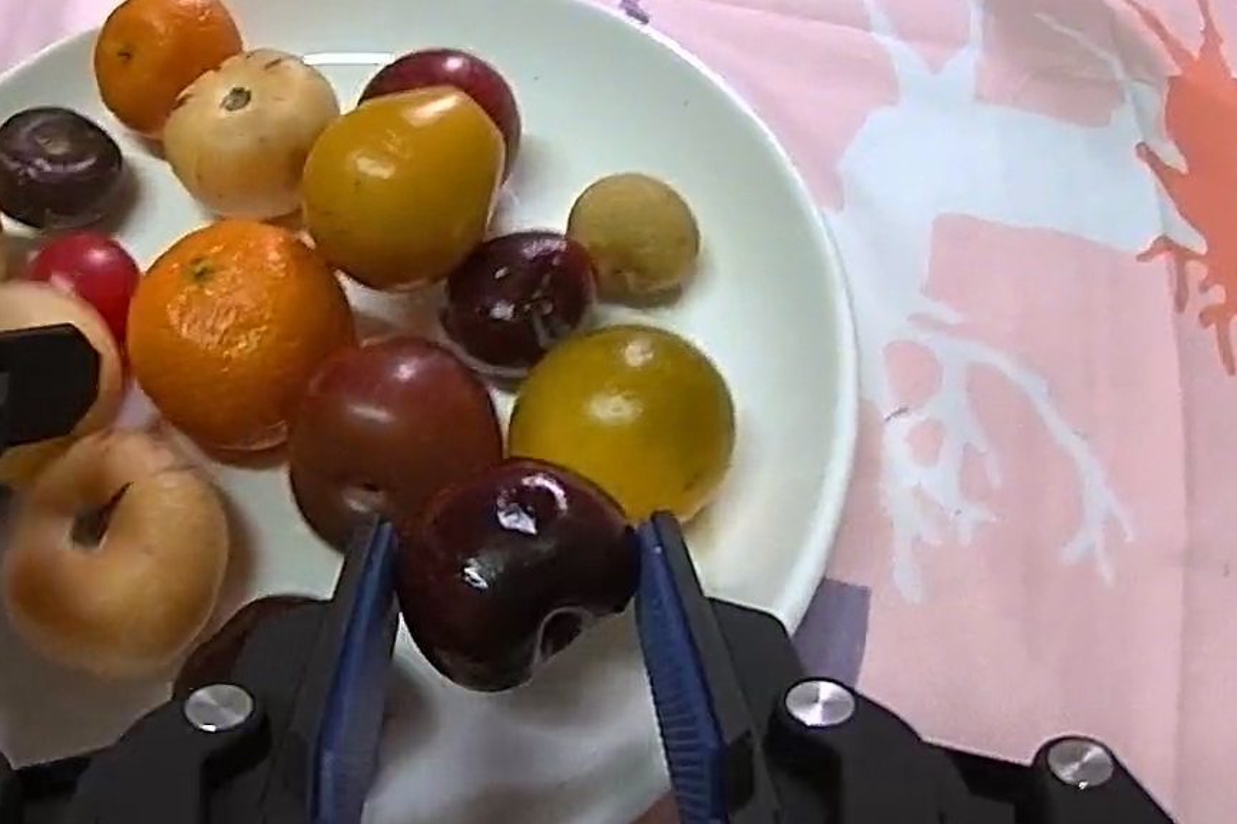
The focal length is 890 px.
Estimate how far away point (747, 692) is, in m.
0.082
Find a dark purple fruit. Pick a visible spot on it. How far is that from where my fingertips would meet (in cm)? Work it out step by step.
Where the fingertips would meet: pixel (528, 562), depth ≈ 12.9 cm
Dark purple fruit: pixel (521, 555), depth ≈ 11.2 cm
Ahead = object depth − fingertip depth = 11.2 − 12.9 = -1.7 cm
Right of the fingertips ≈ -0.1 cm
Down from the fingertips ≈ -0.6 cm
Straight-line distance = √(ahead² + right² + down²) = √((-1.7)² + (-0.1)² + (-0.6)²) = 1.8 cm
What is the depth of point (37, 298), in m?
0.156
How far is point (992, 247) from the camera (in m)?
0.211
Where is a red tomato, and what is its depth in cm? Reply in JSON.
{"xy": [83, 264], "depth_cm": 18.2}
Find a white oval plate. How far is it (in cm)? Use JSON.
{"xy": [498, 794], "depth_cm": 12.9}
